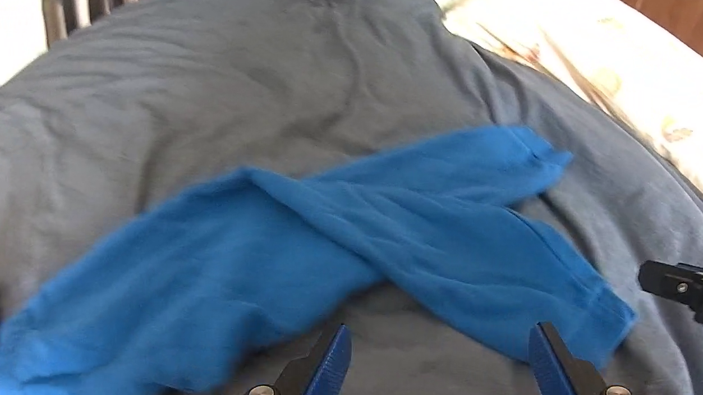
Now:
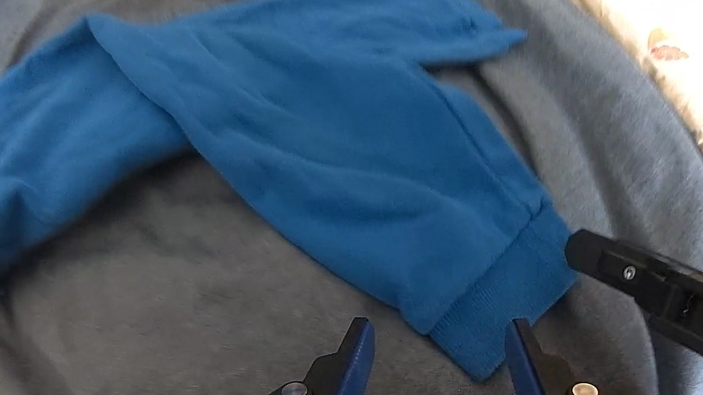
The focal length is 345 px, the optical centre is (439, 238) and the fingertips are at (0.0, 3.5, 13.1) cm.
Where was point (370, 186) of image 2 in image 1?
[503, 294]
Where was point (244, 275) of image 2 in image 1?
[441, 355]
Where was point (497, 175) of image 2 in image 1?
[572, 273]
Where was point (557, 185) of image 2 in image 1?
[611, 271]
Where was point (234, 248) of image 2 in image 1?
[427, 339]
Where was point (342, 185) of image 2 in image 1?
[489, 295]
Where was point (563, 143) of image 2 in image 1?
[610, 237]
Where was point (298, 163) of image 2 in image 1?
[461, 285]
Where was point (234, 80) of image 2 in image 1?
[402, 232]
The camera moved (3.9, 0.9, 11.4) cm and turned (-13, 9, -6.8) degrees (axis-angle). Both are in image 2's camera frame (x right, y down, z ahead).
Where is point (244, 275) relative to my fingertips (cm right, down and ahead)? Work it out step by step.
Same point in image 1: (441, 355)
Lens distortion: too large to triangulate
Depth ≈ 13.0 cm
Right of the camera ≈ -8.4 cm
Down from the camera ≈ 1.6 cm
Offset = (right, down, depth) - fingertips = (-8.4, 1.6, 13.0) - (0.0, 3.5, 13.1) = (-8.4, -1.9, -0.1) cm
Would closing now pinch that exact spot? no
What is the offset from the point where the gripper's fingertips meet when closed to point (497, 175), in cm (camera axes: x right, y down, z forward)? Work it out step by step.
Same point in image 1: (572, 273)
Lens distortion: too large to triangulate
Depth ≈ 16.4 cm
Right of the camera = (x - centre x) · depth / focal length = (497 - 439) · 16.4 / 345 = 2.8 cm
Down from the camera = (y - centre y) · depth / focal length = (175 - 238) · 16.4 / 345 = -3.0 cm
Offset = (right, down, depth) - fingertips = (2.8, -3.0, 16.4) - (0.0, 3.5, 13.1) = (2.8, -6.5, 3.3) cm
Would closing now pinch that exact spot? no
